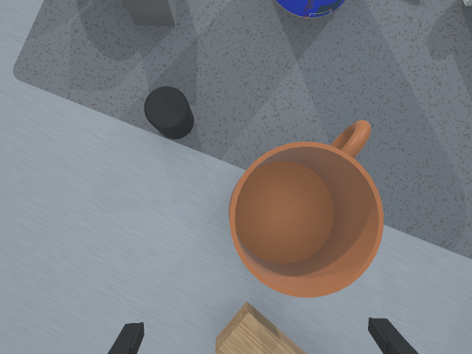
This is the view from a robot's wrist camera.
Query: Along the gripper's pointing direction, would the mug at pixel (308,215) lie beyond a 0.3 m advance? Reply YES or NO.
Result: NO
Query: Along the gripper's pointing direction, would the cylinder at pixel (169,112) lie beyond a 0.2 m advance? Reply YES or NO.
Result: NO
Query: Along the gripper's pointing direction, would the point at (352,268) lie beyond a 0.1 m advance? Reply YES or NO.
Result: NO
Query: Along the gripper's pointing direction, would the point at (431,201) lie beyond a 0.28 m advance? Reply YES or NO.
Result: NO
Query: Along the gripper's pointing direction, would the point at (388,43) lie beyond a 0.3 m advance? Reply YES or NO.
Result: NO
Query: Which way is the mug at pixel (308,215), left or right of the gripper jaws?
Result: right
